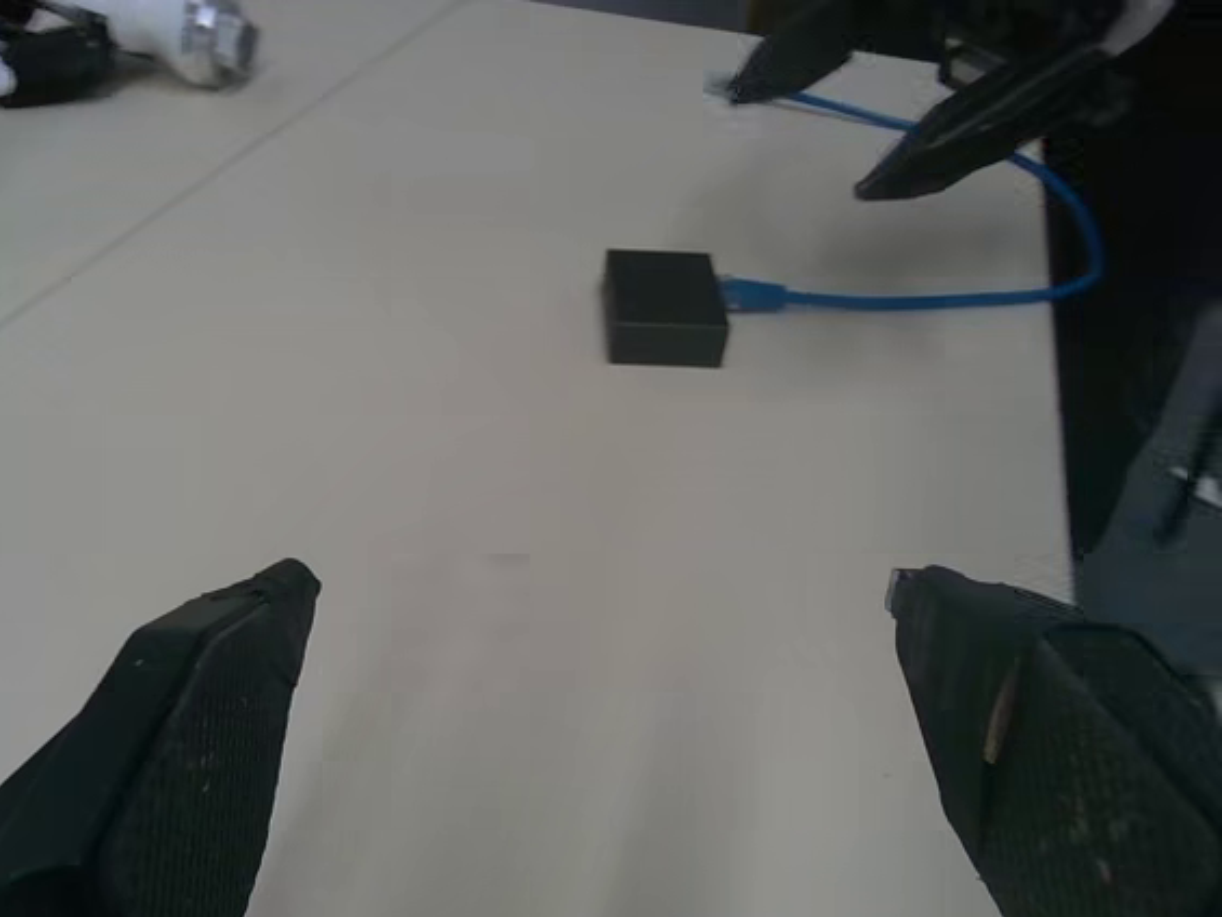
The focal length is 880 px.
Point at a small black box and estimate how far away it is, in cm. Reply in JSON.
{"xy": [662, 297], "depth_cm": 32.0}
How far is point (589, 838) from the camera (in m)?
0.193
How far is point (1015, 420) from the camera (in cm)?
30.7
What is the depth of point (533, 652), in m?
0.223
